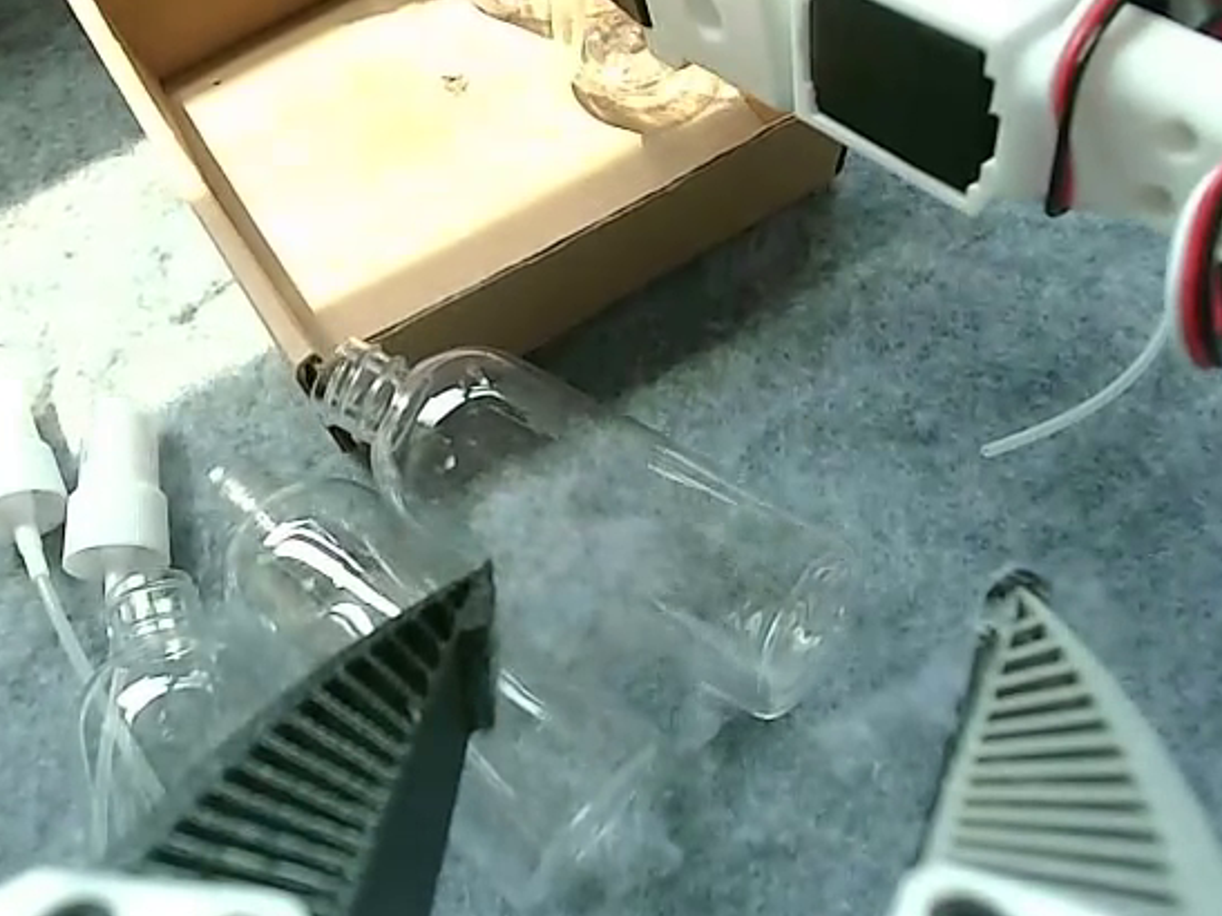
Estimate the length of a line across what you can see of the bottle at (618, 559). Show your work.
Real size ≈ 12.2 cm
Edge pixels: (318, 380), (814, 677)
Apparent size = √((814 − 318)² + (677 − 380)²) = 578 px
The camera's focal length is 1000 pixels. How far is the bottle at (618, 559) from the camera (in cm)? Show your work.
Distance = focal length × real size ÷ apparent size = 1000 × 12.2 ÷ 578 = 21.1 cm
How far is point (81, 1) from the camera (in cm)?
26.8
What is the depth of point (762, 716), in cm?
21.2
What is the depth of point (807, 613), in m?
0.22
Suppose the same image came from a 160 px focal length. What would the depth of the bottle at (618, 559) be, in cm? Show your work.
Distance = focal length × real size ÷ apparent size = 160 × 12.2 ÷ 578 = 3.4 cm
